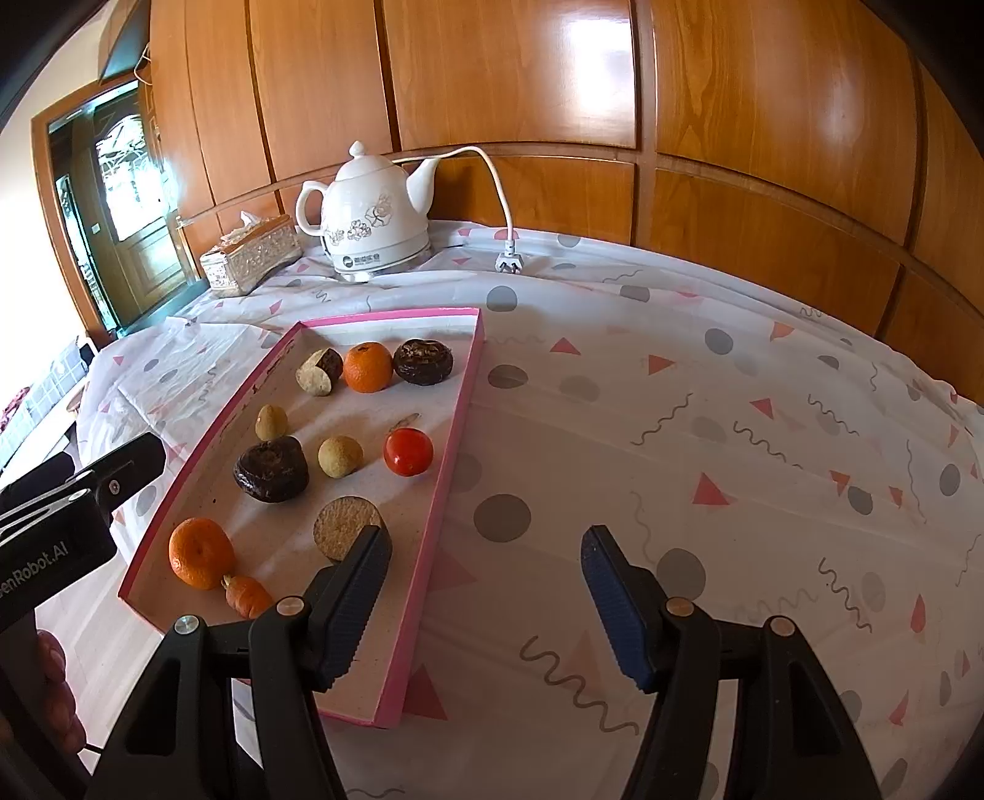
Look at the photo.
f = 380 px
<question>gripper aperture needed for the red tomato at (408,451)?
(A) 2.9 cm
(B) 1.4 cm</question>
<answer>(A)</answer>
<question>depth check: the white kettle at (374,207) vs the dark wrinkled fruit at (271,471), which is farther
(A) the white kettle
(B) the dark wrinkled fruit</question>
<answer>(A)</answer>
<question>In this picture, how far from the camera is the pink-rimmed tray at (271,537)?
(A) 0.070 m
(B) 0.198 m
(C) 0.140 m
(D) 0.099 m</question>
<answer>(B)</answer>
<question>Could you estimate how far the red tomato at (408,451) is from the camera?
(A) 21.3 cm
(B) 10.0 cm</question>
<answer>(A)</answer>
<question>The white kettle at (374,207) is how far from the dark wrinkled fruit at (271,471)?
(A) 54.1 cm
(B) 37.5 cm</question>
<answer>(B)</answer>
